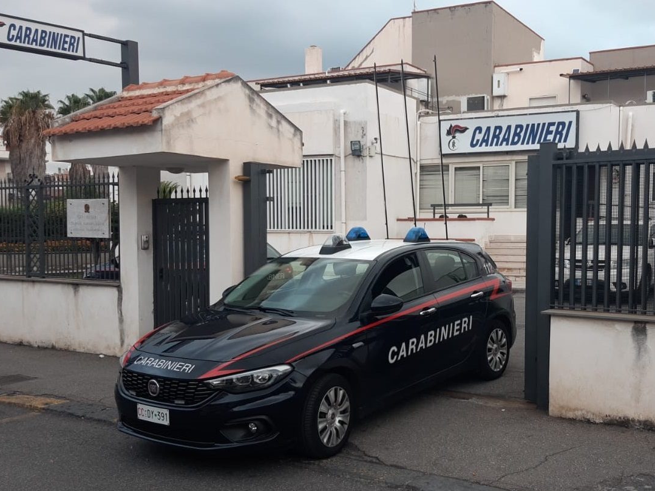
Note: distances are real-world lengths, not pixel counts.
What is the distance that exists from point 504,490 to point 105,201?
6697 millimetres

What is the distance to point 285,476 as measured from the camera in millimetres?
4895

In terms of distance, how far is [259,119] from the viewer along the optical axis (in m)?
9.04

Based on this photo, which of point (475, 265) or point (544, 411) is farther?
point (475, 265)

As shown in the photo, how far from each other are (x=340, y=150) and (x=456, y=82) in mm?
10822

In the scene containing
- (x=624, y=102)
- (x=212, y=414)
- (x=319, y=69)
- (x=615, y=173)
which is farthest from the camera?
(x=319, y=69)

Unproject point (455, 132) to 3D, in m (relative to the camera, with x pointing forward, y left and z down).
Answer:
(20.90, -3.86, -3.40)

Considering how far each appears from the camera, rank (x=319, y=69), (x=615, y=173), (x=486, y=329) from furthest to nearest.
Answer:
(x=319, y=69) → (x=486, y=329) → (x=615, y=173)

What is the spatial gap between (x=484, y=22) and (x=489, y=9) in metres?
0.52

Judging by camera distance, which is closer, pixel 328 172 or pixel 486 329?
pixel 486 329

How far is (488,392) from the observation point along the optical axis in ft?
22.9

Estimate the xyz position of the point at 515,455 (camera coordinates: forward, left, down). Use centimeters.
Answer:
(522, -141, 158)

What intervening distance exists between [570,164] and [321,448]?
125 inches

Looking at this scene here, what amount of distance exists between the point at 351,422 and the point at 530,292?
219 centimetres

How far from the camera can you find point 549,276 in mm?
6130

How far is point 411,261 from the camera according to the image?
21.5 ft

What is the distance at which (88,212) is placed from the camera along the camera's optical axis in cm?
950

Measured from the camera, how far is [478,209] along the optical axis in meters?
20.7

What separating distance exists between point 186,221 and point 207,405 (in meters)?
4.58

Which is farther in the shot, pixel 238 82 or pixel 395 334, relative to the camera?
pixel 238 82

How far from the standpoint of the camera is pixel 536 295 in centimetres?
635

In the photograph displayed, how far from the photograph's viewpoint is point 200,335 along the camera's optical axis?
5416mm

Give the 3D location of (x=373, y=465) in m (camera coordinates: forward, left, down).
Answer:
(5.10, -0.34, 1.62)
